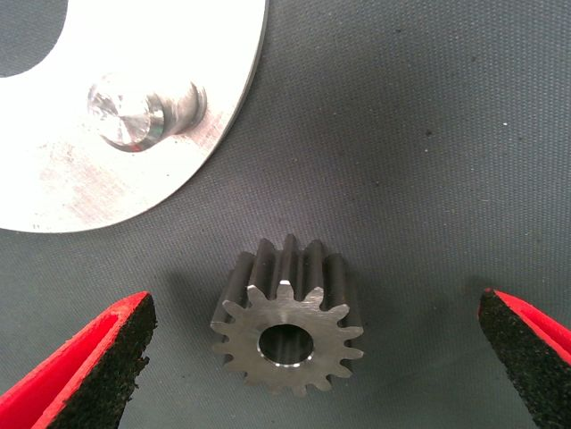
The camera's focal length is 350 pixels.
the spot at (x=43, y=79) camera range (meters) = 0.085
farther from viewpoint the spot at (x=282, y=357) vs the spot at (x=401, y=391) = spot at (x=401, y=391)
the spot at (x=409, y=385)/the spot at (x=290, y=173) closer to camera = spot at (x=290, y=173)
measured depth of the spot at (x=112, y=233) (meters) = 0.109
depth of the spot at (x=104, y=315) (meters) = 0.082
